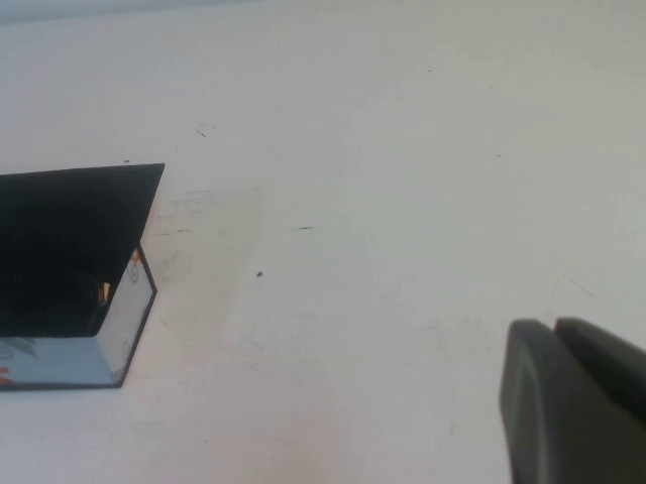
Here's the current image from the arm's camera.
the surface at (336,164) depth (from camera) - 42.2cm
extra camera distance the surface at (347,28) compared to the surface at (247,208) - 22.3cm
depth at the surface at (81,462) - 26.0cm
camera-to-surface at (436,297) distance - 31.5cm
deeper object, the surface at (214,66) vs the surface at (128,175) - the surface at (214,66)
